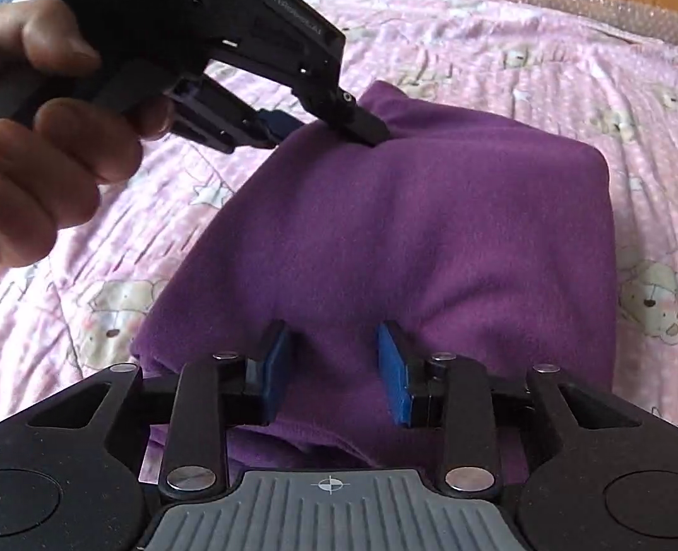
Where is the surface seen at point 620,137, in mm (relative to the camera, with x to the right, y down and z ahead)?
(228, -108, 321)

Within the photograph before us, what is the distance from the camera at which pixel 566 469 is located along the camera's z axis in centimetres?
5.9

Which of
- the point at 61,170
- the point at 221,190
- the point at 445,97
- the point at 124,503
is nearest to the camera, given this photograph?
the point at 124,503

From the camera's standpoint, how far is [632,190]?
28.1 centimetres

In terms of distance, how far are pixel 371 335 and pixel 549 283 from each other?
0.190 ft

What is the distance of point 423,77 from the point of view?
1.222 ft

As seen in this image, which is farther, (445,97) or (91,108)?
(445,97)

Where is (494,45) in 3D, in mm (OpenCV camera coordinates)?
(157, -229, 416)

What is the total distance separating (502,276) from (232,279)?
0.08m

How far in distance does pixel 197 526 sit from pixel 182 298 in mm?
99

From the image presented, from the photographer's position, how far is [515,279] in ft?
0.45

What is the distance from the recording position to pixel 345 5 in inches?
19.00

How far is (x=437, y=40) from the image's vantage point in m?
0.42

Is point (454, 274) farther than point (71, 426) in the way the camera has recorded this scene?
Yes

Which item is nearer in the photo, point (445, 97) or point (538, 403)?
point (538, 403)

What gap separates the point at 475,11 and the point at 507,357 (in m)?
0.47

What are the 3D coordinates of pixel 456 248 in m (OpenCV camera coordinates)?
(0.037, -0.008, 0.145)

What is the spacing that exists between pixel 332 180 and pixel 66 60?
0.10 m

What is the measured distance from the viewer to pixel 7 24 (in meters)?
0.11

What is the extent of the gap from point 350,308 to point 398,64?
1.050ft

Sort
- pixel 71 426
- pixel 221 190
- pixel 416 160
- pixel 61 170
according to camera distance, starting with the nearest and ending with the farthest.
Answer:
1. pixel 71 426
2. pixel 61 170
3. pixel 416 160
4. pixel 221 190

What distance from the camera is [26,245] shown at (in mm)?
124

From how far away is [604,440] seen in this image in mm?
63
